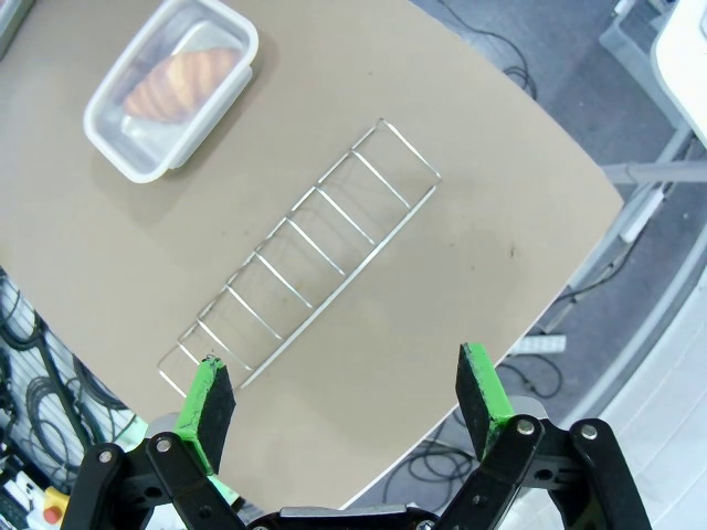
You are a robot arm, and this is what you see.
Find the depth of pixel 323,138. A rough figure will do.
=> ~41cm
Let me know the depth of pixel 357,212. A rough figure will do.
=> ~41cm
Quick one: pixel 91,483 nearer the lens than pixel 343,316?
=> Yep
